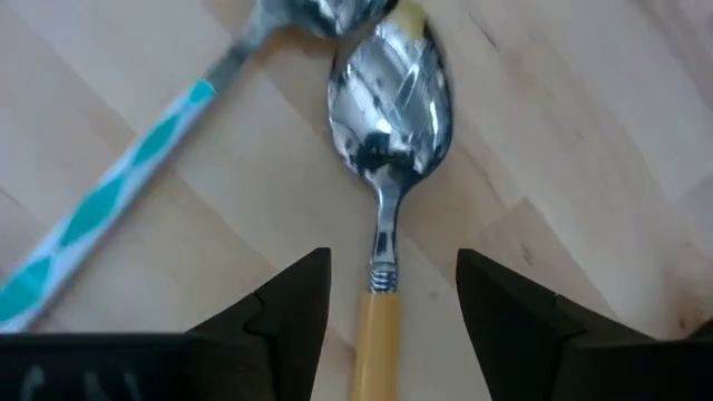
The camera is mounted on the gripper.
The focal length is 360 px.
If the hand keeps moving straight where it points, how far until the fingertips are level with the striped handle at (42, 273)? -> 7 millimeters
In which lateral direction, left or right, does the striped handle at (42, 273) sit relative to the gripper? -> Left
